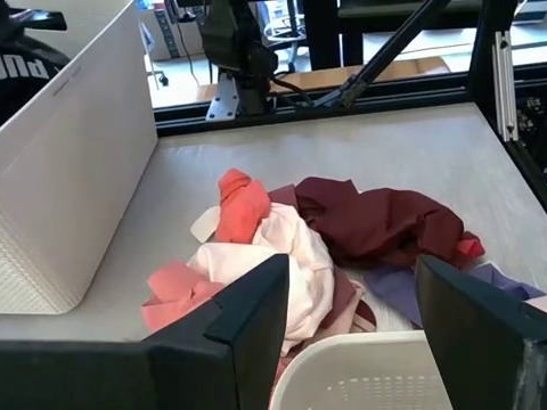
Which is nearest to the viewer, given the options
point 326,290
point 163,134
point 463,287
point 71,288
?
point 463,287

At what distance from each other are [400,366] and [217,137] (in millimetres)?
534

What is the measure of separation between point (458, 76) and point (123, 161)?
536 mm

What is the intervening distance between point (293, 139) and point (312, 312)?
0.327 m

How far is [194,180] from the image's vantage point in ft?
1.790

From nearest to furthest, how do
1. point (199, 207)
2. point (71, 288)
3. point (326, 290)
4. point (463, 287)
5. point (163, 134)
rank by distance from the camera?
point (463, 287)
point (326, 290)
point (71, 288)
point (199, 207)
point (163, 134)

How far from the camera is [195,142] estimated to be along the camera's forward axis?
0.613m

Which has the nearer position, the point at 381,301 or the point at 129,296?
the point at 381,301

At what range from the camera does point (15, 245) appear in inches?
12.51

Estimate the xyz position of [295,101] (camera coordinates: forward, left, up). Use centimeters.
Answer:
(62.4, -3.9, 17.4)

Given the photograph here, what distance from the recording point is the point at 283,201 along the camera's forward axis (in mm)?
402

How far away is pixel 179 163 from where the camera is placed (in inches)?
22.84

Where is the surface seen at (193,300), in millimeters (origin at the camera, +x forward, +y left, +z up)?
(313, 66, -79)

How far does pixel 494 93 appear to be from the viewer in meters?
0.511

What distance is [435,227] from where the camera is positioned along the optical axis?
34.1 centimetres

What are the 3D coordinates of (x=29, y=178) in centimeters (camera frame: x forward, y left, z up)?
(31.7, 19.7, 2.2)

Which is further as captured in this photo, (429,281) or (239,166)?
(239,166)

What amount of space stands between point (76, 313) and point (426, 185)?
0.436 metres

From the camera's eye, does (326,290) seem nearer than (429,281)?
No

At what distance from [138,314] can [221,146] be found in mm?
291

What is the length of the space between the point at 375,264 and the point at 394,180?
155mm

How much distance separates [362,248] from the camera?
1.157ft

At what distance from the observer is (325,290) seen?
0.324 meters
